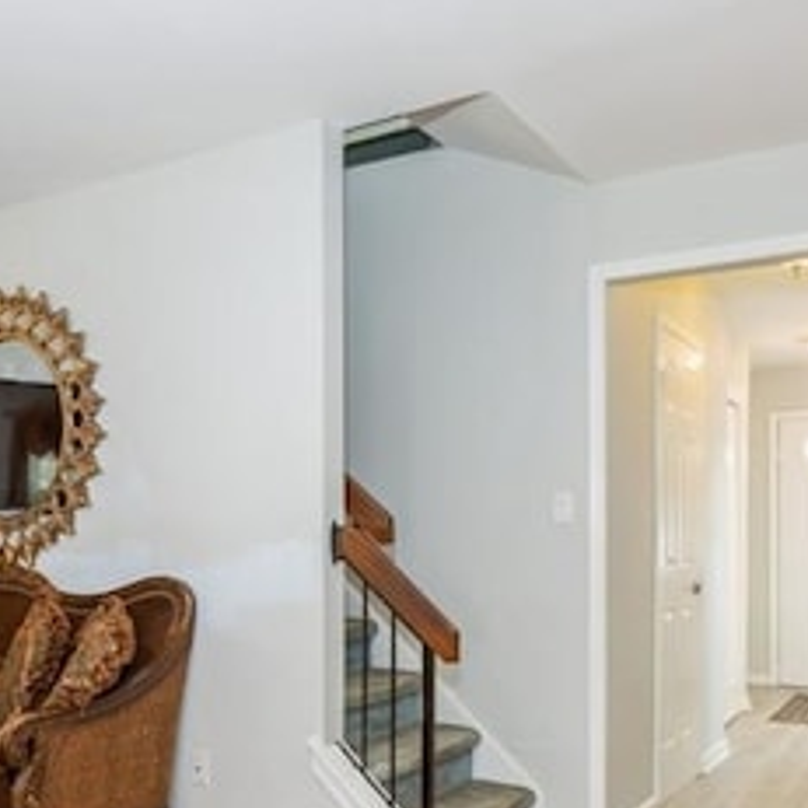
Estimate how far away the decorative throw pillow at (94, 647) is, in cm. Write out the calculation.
Edges: (115, 596), (63, 712)
Real size ≈ 38.5 cm
Size in the image = sqrt((115 - 63)^2 + (712 - 596)^2) = 127 px
Focal length ≈ 1040 px
Depth = focal length * real size / size in the image = 1040 * 38.5 / 127 = 315.3 cm
